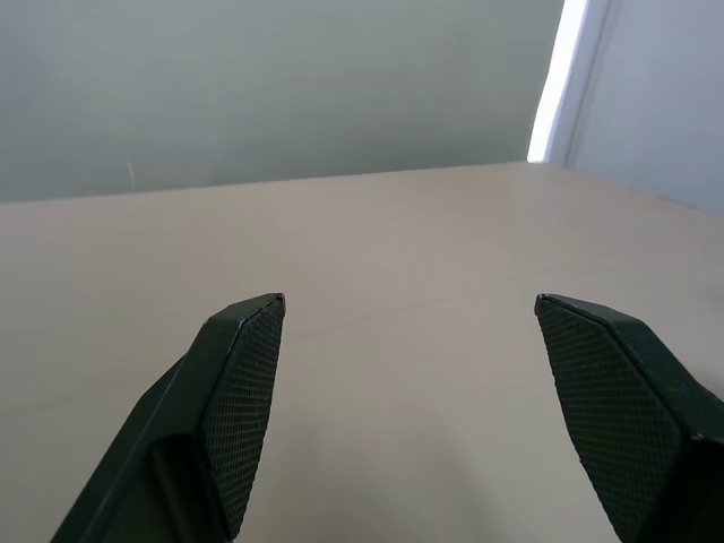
Estimate depth: the spot at (584,438).
Answer: 3 inches, roughly.
Estimate the real-world distance between the spot at (609,389) and the spot at (181,385).
Answer: Roughly 3 inches in a straight line.
Between the spot at (201,518) and the spot at (675,396), how far is it?
Answer: ~3 inches
How far back from the lens is the spot at (247,348)?
Answer: Maybe 3 inches.
Let me know the depth of the spot at (609,389).
Answer: That's 3 inches.
